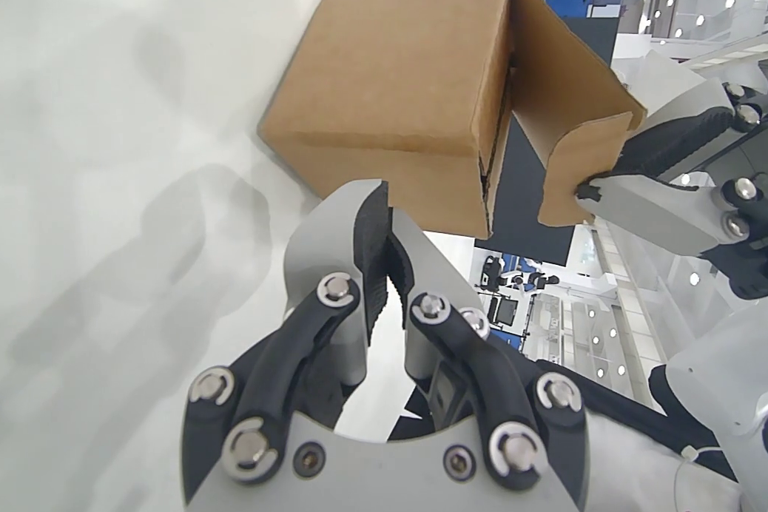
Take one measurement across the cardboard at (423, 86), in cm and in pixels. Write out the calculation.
Real span ≈ 13.2 cm
Edges: (306, 30), (599, 172)
Span in the image = √((599 - 306)² + (172 - 30)²) = 326 px
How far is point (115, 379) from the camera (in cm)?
10.4
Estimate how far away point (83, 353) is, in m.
0.095
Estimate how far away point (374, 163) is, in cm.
13.6
